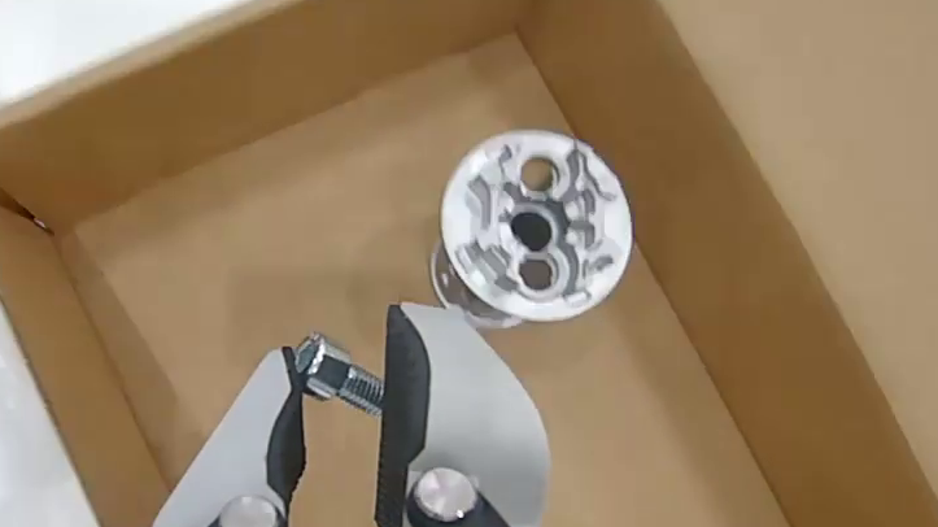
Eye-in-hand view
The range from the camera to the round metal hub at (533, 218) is 18.4 cm.
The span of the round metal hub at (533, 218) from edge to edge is 5.5 cm.
